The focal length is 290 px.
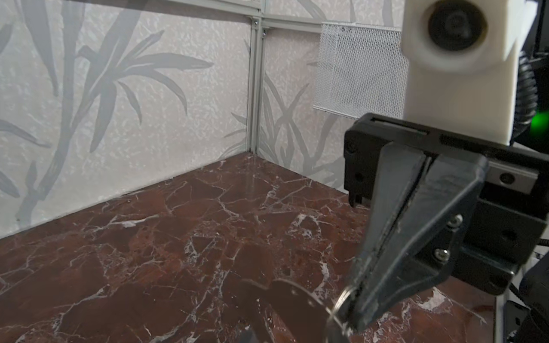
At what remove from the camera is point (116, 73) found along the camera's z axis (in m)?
0.614

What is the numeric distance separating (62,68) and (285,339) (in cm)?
56.7

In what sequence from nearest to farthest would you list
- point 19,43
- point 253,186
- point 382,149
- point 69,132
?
point 382,149, point 19,43, point 69,132, point 253,186

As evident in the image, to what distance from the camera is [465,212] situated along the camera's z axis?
0.412 feet

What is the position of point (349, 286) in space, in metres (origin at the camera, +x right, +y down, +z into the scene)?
(0.029, 0.042, 0.109)

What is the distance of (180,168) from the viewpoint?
2.598 ft

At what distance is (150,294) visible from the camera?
0.426m

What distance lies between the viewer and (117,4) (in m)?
0.580

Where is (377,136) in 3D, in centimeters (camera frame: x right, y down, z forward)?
(5.5, -1.7, 15.2)

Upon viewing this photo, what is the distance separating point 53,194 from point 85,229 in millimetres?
112

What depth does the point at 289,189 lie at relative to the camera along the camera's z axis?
0.744 meters

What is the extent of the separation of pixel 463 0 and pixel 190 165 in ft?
2.560

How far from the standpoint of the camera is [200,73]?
0.770 meters

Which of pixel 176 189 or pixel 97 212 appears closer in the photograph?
pixel 97 212

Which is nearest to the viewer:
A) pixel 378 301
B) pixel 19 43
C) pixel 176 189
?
pixel 378 301

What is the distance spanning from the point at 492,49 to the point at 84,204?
718 mm

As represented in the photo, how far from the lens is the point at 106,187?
2.159 ft

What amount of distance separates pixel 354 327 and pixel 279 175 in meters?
0.702

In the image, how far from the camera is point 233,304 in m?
0.422

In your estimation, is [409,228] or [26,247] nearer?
[409,228]

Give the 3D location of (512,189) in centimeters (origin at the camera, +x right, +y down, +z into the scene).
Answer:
(11.3, 0.8, 13.0)

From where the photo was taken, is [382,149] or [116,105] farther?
[116,105]

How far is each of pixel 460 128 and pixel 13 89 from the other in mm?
635
